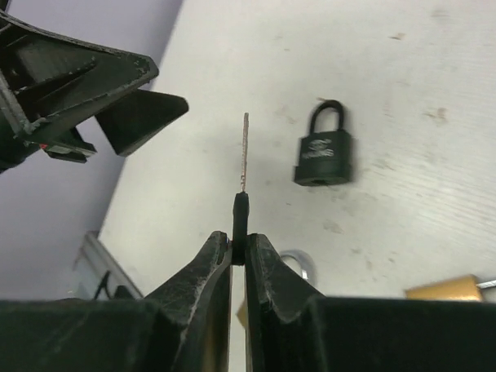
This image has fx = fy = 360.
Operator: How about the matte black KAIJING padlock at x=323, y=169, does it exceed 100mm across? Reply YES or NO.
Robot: NO
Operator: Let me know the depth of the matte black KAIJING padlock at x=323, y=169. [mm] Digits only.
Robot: 334
